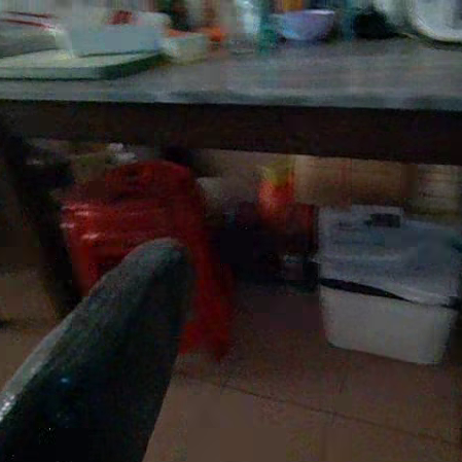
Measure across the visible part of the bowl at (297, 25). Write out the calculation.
Real size ≈ 12.9 cm
Edges: (277, 25), (332, 25)
Apparent size = 332 − 277 = 55 px
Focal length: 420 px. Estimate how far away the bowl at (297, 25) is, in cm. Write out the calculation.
Distance = focal length × real size ÷ apparent size = 420 × 12.9 ÷ 55 = 98.5 cm
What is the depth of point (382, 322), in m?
0.984
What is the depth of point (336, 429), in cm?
90.2
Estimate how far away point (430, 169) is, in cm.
103.1
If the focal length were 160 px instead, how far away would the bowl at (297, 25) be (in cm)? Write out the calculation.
Distance = focal length × real size ÷ apparent size = 160 × 12.9 ÷ 55 = 37.5 cm
